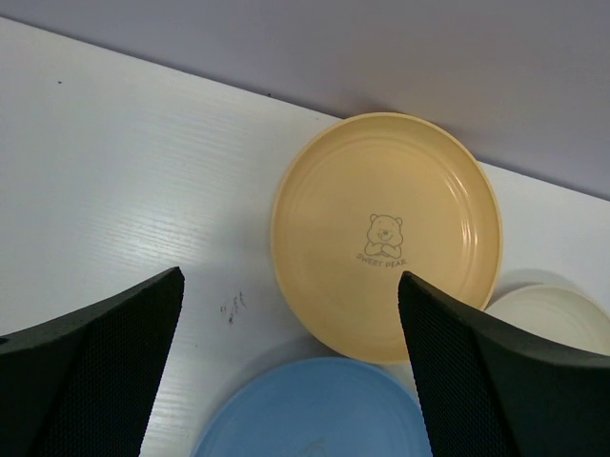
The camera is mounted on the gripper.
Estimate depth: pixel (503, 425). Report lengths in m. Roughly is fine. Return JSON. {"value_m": 0.07}
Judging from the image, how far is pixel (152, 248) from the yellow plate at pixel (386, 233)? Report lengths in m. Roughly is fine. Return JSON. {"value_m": 0.19}
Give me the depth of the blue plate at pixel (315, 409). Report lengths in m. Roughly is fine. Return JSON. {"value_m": 0.29}
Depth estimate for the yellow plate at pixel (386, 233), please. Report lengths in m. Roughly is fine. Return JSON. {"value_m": 0.32}
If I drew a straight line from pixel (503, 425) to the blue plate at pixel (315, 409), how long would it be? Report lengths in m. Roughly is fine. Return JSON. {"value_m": 0.25}
